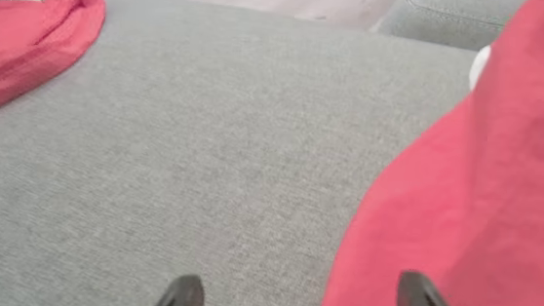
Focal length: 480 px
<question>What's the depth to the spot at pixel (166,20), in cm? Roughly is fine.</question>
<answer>roughly 38 centimetres</answer>
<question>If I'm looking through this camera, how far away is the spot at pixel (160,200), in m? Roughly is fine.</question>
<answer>roughly 0.20 metres</answer>
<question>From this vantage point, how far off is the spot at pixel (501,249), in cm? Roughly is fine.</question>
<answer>roughly 12 centimetres</answer>
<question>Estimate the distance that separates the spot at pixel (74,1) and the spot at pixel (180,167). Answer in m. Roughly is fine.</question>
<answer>roughly 0.25 metres</answer>
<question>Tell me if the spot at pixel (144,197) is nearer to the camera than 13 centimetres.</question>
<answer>nope</answer>
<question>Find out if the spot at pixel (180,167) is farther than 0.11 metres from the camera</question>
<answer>yep</answer>
